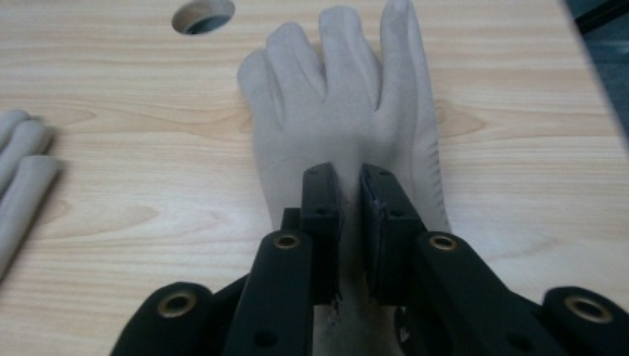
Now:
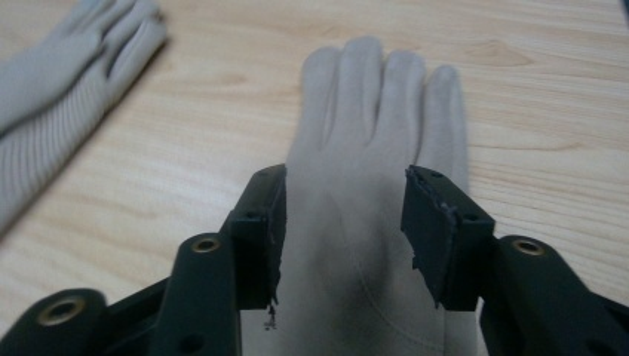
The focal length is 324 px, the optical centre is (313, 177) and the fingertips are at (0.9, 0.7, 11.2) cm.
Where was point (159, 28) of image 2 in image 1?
[46, 161]
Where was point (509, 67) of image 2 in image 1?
[461, 136]
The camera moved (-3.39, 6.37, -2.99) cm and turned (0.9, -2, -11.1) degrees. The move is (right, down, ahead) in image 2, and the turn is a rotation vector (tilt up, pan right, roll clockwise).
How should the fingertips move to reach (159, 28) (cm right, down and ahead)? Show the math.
Match in image 1: (46, 161)
Lens distortion: small
Corrected for the turn = (46, 161) rotated by (-0.9, 2, 11.1) degrees = (72, 118)
Disparity in y = 118 − 28 = 90 px
Pixels from centre = 118 − 177 = -59 px
Depth = (focal length × move down − pixels from centre × move ahead) / disparity = (324 × 6.37 − (-59) × (-2.99)) / 90 = (2063.88 − 176.41) / 90 = 1887.47 / 90 = 21.0 cm
Right of the camera ≈ -10.1 cm
Down from the camera ≈ -9.7 cm
Offset = (right, down, depth) − fingertips = (-10.1, -9.7, 21.0) − (0.9, 0.7, 11.2) = (-11.0, -10.4, 9.8) cm
Is that point where the fingertips would close? no
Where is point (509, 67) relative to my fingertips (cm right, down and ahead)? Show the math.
Match in image 1: (461, 136)
Lens distortion: small
Corrected for the turn = (461, 136) rotated by (-0.9, 2, 11.1) degrees = (479, 171)
Disparity in y = 171 − 67 = 104 px
Pixels from centre = 171 − 177 = -6 px
Depth = (focal length × move down − pixels from centre × move ahead) / disparity = (324 × 6.37 − (-6) × (-2.99)) / 104 = (2063.88 − 17.94) / 104 = 2045.94 / 104 = 19.7 cm
Right of the camera ≈ 12.1 cm
Down from the camera ≈ -6.7 cm
Offset = (right, down, depth) − fingertips = (12.1, -6.7, 19.7) − (0.9, 0.7, 11.2) = (11.2, -7.4, 8.5) cm
Is that point where the fingertips would close? no
